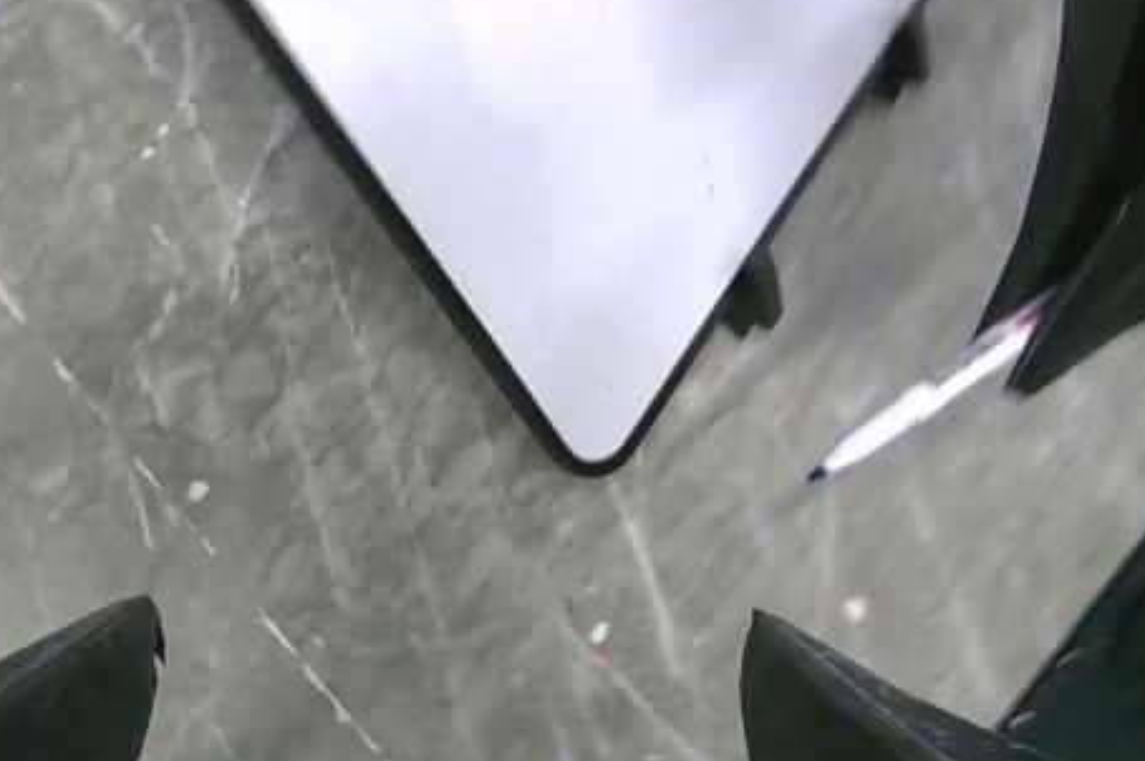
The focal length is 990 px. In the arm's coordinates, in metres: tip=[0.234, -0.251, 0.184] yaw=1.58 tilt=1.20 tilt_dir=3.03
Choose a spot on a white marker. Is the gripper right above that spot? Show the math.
White marker: pixel (1005, 341)
Going straight down, the gripper lands at: (311, 724)
Offset right in the image ≈ 0.168 m
Offset up in the image ≈ 0.098 m
Image right, in the arm's axes = (cos(yaw), sin(yaw)) = (cos(1.58), sin(1.58)) = (-0.009, 1.000)
Image up, in the arm's axes = (-sin(yaw), cos(yaw)) = (-1.000, -0.009)
Move = offset right × image right + offset up × image up = 0.168 × (-0.009, 1.000) + 0.098 × (-1.000, -0.009) = (-0.100, 0.167) m
Target = tip + move = (0.234, -0.251) + (-0.100, 0.167) = (0.134, -0.084) m
Length of the move = √((-0.100)² + 0.167²) = 0.195 m
Lined up (within 0.02 m)? 0.195 ≥ 0.02, so no
